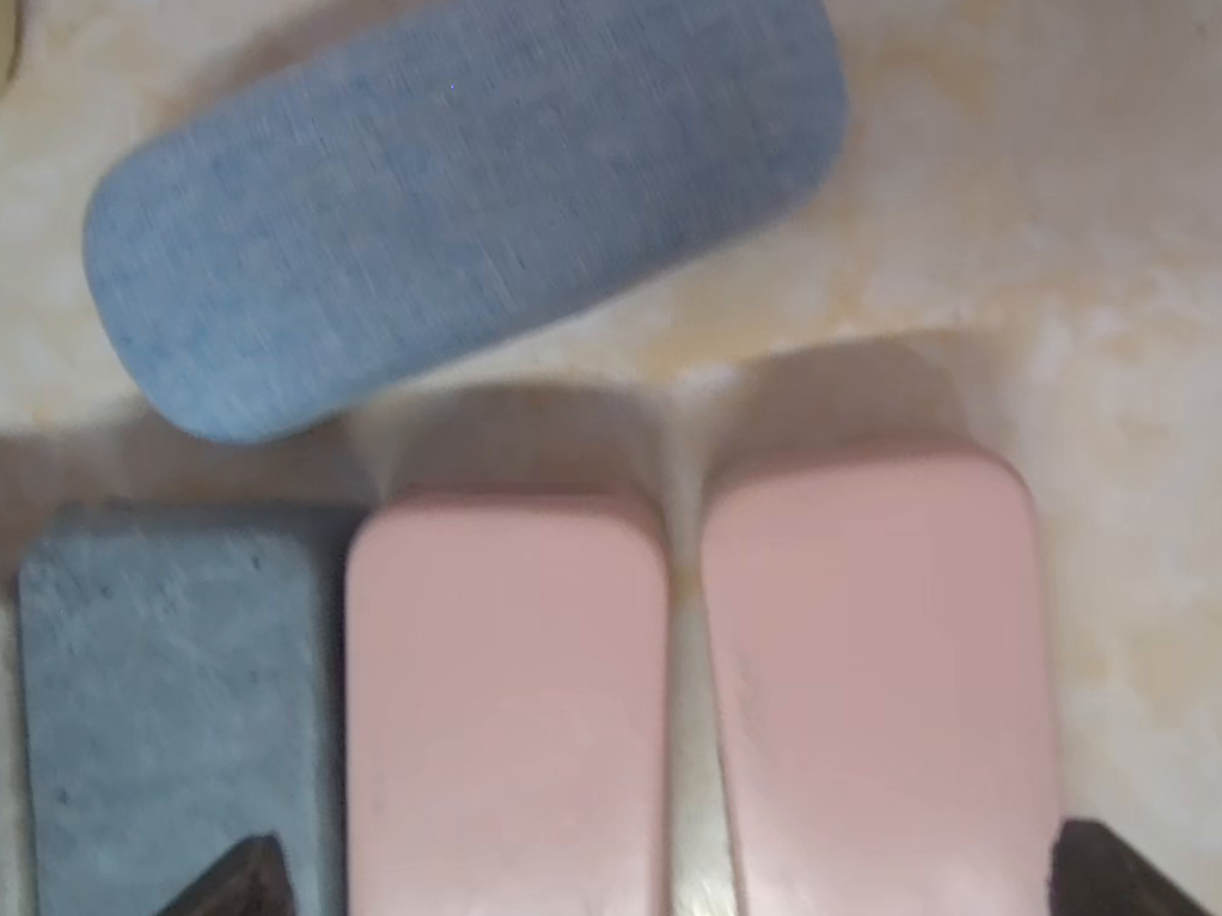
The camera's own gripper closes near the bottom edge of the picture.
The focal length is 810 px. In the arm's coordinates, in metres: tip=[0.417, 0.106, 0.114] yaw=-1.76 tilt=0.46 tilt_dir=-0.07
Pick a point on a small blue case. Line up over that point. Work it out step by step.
Small blue case: pixel (444, 184)
Where the gripper would land: (685, 665)
Offset right in the image ~ -0.049 m
Offset up in the image ~ 0.100 m
Image right, in the arm's axes = (cos(yaw), sin(yaw)) = (cos(-1.76), sin(-1.76)) = (-0.188, -0.982)
Image up, in the arm's axes = (-sin(yaw), cos(yaw)) = (0.982, -0.188)
Move = offset right * image right + offset up * image up = -0.049 * (-0.188, -0.982) + 0.100 * (0.982, -0.188) = (0.107, 0.029) m
New position = tip + move = (0.417, 0.106) + (0.107, 0.029) = (0.524, 0.135) m
Distance to move = sqrt(0.107**2 + 0.029**2) = 0.111 m
Lined up already (within 0.02 m)? 0.111 >= 0.02, so no
